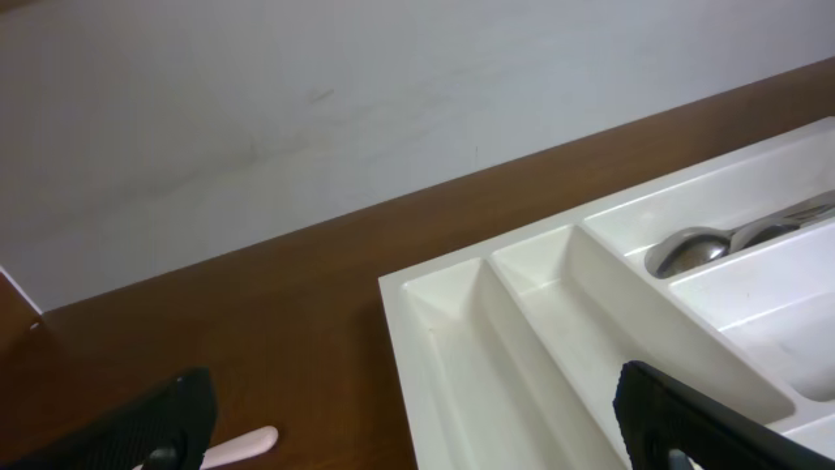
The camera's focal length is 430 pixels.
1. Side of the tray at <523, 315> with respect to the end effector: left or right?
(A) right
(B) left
A
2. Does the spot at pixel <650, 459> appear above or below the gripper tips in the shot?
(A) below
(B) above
A
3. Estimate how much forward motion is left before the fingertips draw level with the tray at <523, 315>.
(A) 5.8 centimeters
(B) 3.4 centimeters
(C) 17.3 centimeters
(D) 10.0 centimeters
C
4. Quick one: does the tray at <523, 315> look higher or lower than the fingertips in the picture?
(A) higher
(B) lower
A
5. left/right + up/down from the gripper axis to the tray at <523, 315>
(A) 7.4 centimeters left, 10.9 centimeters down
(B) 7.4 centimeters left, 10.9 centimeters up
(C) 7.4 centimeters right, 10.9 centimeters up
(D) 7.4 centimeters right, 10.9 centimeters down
D
